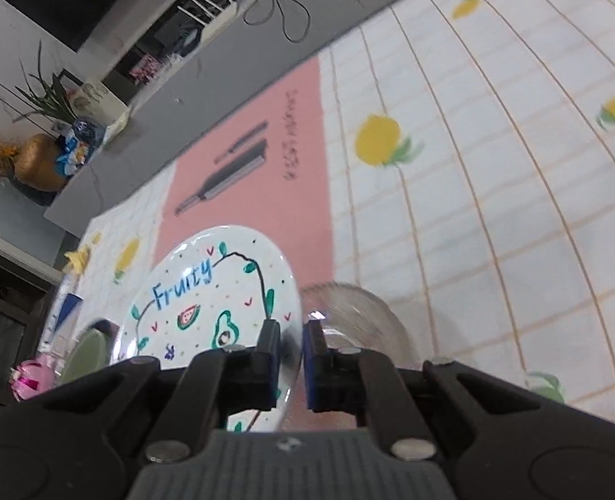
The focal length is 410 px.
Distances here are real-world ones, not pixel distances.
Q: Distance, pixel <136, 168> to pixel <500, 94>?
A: They're about 75.1 in apart.
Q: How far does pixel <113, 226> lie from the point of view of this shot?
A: 28.7 in.
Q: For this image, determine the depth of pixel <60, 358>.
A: Depth: 24.3 in.
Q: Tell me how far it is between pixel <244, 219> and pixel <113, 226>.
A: Approximately 16.5 in.
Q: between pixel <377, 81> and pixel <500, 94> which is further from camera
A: Pixel <377, 81>, by depth.
